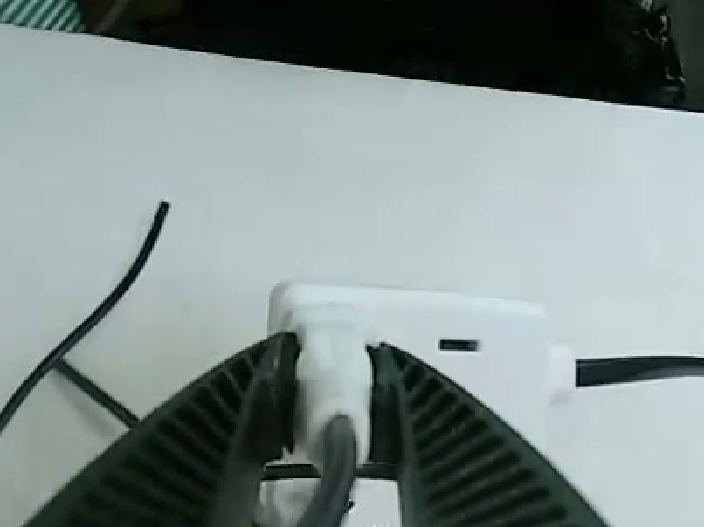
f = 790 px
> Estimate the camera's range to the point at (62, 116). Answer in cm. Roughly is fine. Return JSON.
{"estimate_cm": 41}
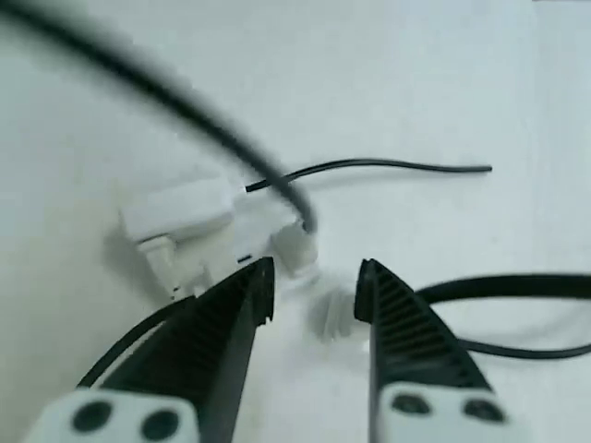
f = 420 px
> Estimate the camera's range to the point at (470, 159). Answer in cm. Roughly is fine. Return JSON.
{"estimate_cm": 23}
